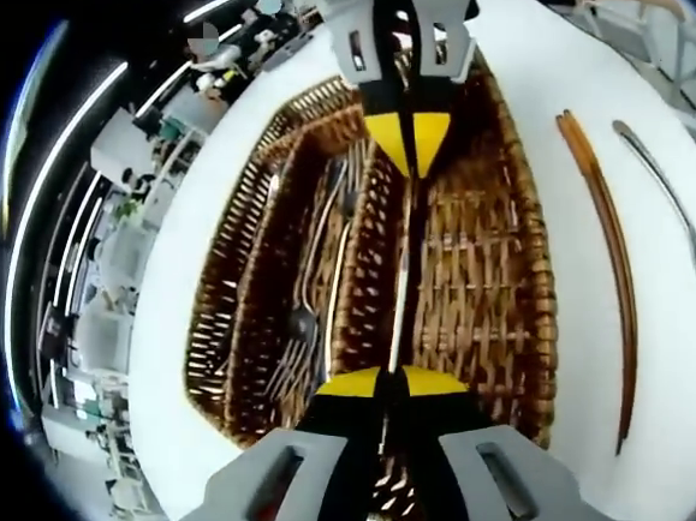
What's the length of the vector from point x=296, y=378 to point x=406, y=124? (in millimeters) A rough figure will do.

177 mm

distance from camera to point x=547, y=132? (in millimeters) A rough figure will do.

127 mm

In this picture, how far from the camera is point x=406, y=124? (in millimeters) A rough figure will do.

133 mm

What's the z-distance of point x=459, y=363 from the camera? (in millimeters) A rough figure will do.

111 mm

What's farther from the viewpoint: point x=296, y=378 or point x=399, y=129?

Point x=296, y=378

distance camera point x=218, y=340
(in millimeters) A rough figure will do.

206 mm

